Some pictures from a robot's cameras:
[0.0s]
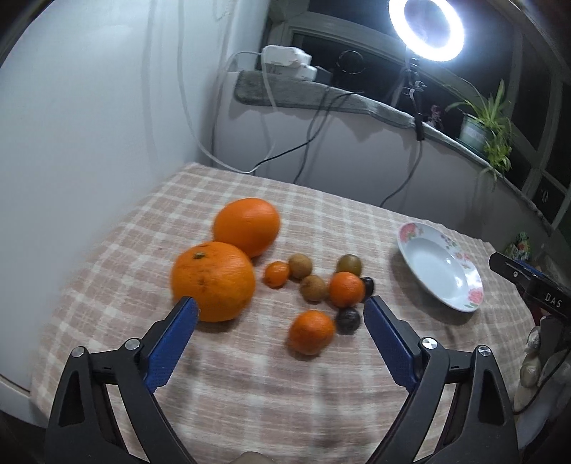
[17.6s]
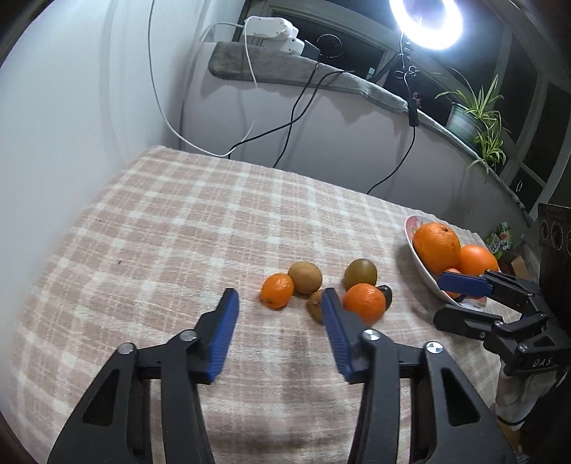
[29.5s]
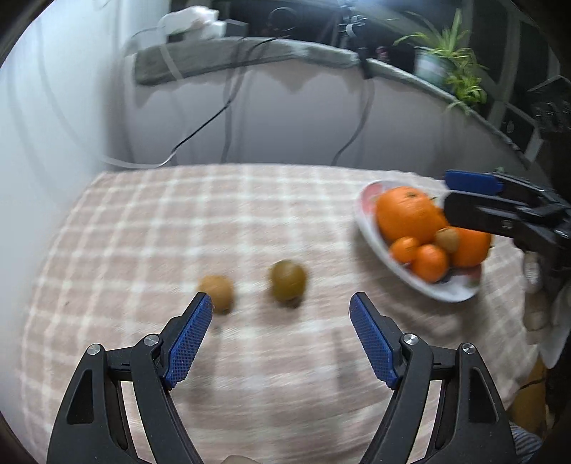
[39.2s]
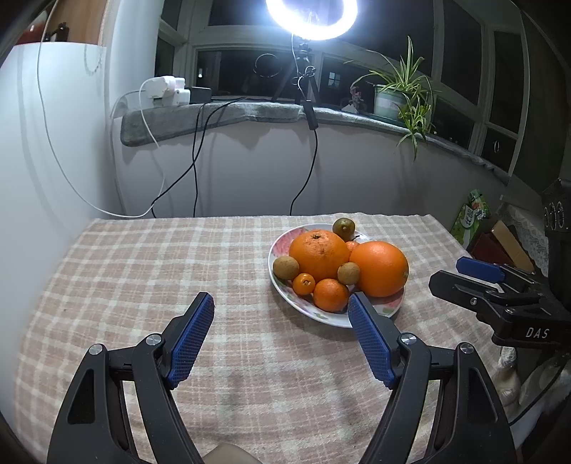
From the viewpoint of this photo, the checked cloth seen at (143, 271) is 10.2 inches away.
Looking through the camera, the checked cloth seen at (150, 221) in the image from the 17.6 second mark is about 7.5 inches away.
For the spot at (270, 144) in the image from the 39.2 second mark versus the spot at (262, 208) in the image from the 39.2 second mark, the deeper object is the spot at (262, 208) in the image from the 39.2 second mark.
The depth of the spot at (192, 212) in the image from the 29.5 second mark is 8.8 inches.
